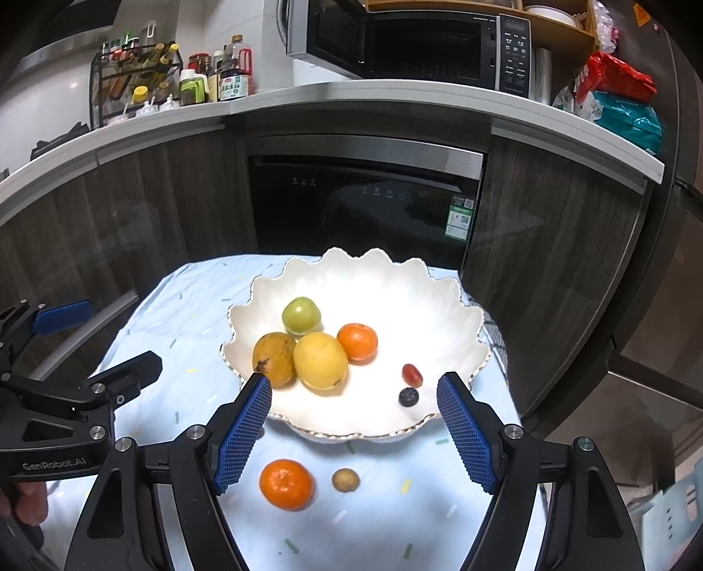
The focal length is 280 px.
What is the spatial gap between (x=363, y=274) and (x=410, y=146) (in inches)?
10.47

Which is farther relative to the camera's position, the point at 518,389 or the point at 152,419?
the point at 518,389

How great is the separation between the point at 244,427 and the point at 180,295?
1.372ft

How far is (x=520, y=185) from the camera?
0.39m

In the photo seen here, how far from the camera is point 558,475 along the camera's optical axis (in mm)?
52

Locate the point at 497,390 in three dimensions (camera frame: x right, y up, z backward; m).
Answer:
(0.168, -0.118, -0.269)

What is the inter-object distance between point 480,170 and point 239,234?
0.68 metres

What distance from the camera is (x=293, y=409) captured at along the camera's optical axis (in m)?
0.25

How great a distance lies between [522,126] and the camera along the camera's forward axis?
1.094 ft

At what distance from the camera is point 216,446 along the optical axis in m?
0.07

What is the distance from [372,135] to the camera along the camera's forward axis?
19.08 inches

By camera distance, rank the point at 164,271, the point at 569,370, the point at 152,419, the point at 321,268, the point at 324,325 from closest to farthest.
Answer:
the point at 152,419 < the point at 324,325 < the point at 321,268 < the point at 569,370 < the point at 164,271

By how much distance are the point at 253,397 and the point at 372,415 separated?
187 mm

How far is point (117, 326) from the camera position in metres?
0.49

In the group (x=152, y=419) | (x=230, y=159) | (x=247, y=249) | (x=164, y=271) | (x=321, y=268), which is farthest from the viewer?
(x=247, y=249)

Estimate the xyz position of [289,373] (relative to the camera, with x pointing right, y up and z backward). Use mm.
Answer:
(-62, -87, -261)

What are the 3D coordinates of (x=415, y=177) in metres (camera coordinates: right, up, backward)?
(0.121, 0.206, -0.489)

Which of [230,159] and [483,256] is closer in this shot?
[483,256]

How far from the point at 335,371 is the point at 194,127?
26.06 inches

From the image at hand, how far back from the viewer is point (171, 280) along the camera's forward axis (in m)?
0.44

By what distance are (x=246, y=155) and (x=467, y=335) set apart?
0.70 meters

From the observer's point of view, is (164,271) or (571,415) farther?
(164,271)

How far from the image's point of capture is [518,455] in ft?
0.19
